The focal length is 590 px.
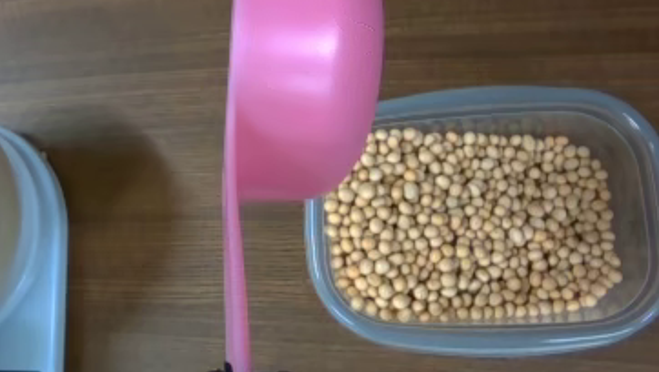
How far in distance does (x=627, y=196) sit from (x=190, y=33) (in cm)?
27.0

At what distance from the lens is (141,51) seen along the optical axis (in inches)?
15.25

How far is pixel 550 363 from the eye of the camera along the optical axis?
33.4cm

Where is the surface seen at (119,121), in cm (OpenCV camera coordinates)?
(-14.1, -4.3, 38.0)

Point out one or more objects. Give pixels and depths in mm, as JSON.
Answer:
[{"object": "pink scoop", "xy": [306, 48], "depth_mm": 109}]

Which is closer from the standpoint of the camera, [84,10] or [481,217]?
[481,217]

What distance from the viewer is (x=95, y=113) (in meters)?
0.382

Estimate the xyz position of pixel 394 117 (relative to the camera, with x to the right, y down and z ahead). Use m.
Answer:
(0.030, -0.033, 0.294)

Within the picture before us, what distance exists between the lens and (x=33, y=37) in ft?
1.302

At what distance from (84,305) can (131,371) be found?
2.04 inches

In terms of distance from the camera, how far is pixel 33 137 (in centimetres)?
38.3

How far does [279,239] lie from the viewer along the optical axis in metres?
0.357

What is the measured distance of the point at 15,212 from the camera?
0.306 meters

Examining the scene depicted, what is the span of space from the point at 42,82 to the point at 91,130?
0.054 m

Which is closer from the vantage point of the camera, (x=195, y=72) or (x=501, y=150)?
(x=501, y=150)

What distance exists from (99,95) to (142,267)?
121 mm

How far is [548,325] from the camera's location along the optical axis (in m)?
0.270

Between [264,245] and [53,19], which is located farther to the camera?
[53,19]
